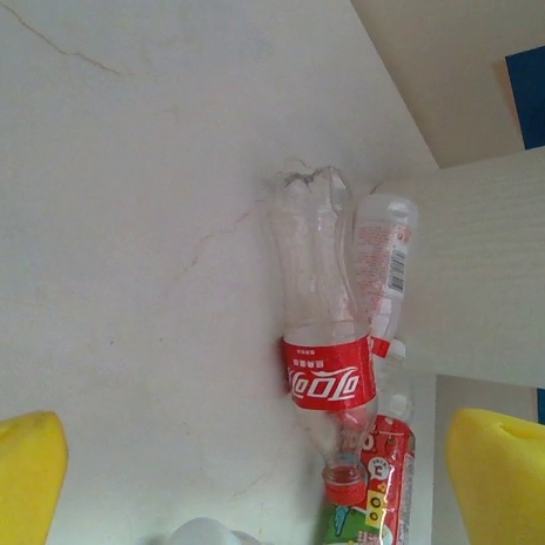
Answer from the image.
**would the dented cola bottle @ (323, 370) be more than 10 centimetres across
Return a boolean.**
false

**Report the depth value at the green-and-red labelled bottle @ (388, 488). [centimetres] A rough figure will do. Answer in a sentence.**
The z-distance from the camera to the green-and-red labelled bottle @ (388, 488) is 36 centimetres.

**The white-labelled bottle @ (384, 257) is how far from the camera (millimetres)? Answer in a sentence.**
The white-labelled bottle @ (384, 257) sits 397 millimetres from the camera.

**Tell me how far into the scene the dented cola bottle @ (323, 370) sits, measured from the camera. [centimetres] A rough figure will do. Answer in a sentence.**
The estimated depth of the dented cola bottle @ (323, 370) from the camera is 31 centimetres.

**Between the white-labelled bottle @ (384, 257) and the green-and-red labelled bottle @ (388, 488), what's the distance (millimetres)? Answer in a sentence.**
The straight-line distance between the white-labelled bottle @ (384, 257) and the green-and-red labelled bottle @ (388, 488) is 184 millimetres.

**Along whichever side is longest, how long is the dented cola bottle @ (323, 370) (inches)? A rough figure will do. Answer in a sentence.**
The physical length of the dented cola bottle @ (323, 370) comes to roughly 9 inches.

